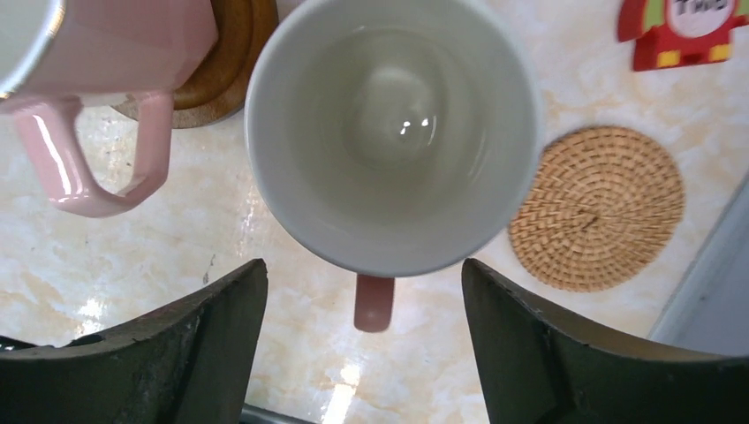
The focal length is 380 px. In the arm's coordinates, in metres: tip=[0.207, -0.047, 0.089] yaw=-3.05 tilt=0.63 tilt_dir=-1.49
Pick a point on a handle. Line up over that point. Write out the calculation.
Handle: at (375, 289)
Where the gripper would land: (364, 267)
Gap right in the picture ≈ 0.004 m
Gap up in the picture ≈ -0.002 m
Picture right, in the arm's axes = (cos(yaw), sin(yaw)) = (cos(-3.05), sin(-3.05)) = (-0.996, -0.091)
Picture up, in the arm's axes = (-sin(yaw), cos(yaw)) = (0.091, -0.996)
Move = gap right × picture right + gap up × picture up = 0.004 × (-0.996, -0.091) + (-0.002) × (0.091, -0.996) = (-0.004, 0.002) m
New position = tip + move = (0.207, -0.047) + (-0.004, 0.002) = (0.203, -0.045) m
Length of the move = √((-0.004)² + 0.002²) = 0.004 m
Lined up before the move (within 0.02 m)? 0.004 < 0.02, so yes
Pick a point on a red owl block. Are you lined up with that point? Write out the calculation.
Red owl block: at (677, 30)
Where the gripper would land: (364, 267)
Gap right in the picture ≈ 0.150 m
Gap up in the picture ≈ 0.099 m
Picture right, in the arm's axes = (cos(yaw), sin(yaw)) = (cos(-3.05), sin(-3.05)) = (-0.996, -0.091)
Picture up, in the arm's axes = (-sin(yaw), cos(yaw)) = (0.091, -0.996)
Move = gap right × picture right + gap up × picture up = 0.150 × (-0.996, -0.091) + 0.099 × (0.091, -0.996) = (-0.140, -0.112) m
New position = tip + move = (0.207, -0.047) + (-0.140, -0.112) = (0.067, -0.159) m
Length of the move = √((-0.140)² + (-0.112)²) = 0.179 m
Lined up (within 0.02 m)? 0.179 ≥ 0.02, so no
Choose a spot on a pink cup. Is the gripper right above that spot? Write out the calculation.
Pink cup: at (89, 52)
Where the gripper would land: (364, 267)
Gap right in the picture ≈ -0.075 m
Gap up in the picture ≈ 0.073 m
Picture right, in the arm's axes = (cos(yaw), sin(yaw)) = (cos(-3.05), sin(-3.05)) = (-0.996, -0.091)
Picture up, in the arm's axes = (-sin(yaw), cos(yaw)) = (0.091, -0.996)
Move = gap right × picture right + gap up × picture up = -0.075 × (-0.996, -0.091) + 0.073 × (0.091, -0.996) = (0.081, -0.066) m
New position = tip + move = (0.207, -0.047) + (0.081, -0.066) = (0.288, -0.113) m
Length of the move = √(0.081² + (-0.066)²) = 0.104 m
Lined up (within 0.02 m)? 0.104 ≥ 0.02, so no
